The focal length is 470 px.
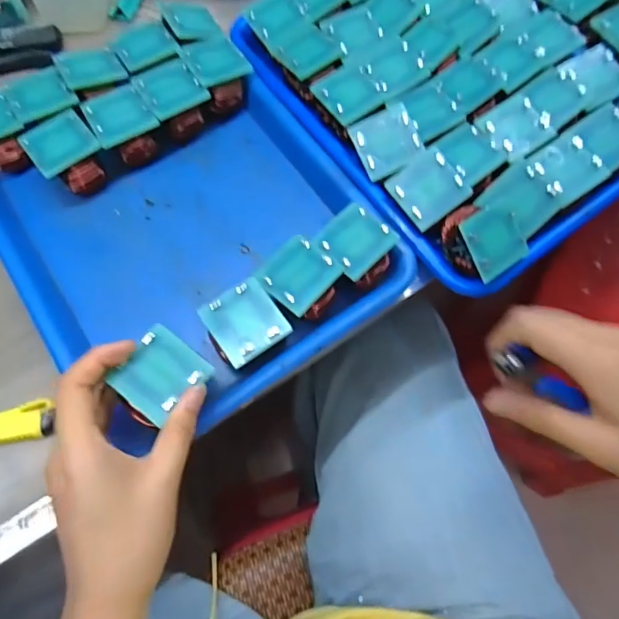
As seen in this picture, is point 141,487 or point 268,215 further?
point 268,215

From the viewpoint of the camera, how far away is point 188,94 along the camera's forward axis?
36.9cm

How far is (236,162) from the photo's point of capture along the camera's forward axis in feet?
1.31

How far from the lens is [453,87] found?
0.37 metres

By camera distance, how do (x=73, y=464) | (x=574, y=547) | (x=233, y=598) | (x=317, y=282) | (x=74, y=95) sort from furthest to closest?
(x=574, y=547) → (x=233, y=598) → (x=74, y=95) → (x=317, y=282) → (x=73, y=464)

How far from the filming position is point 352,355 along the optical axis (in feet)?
1.64

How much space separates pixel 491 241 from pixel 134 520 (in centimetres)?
27.5

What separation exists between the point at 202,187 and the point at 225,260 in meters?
0.07

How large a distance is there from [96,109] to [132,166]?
5.0 cm

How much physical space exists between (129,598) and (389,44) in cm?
41.8

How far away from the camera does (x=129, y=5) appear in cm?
44.8

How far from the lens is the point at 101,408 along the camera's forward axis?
272 millimetres

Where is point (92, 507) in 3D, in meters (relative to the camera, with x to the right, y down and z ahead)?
(-0.101, 0.092, 0.223)

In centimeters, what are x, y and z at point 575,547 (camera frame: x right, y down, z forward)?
(55.7, 49.7, 102.0)

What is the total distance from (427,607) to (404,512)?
0.07m

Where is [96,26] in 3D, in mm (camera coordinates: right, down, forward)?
(-212, -282, 451)

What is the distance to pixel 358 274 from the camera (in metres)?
0.32

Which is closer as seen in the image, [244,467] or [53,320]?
[53,320]

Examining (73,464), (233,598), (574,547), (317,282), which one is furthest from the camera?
(574,547)

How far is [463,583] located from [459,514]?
5.1cm

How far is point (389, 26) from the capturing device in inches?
15.60

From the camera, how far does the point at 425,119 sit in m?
0.36

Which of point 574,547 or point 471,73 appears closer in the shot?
point 471,73
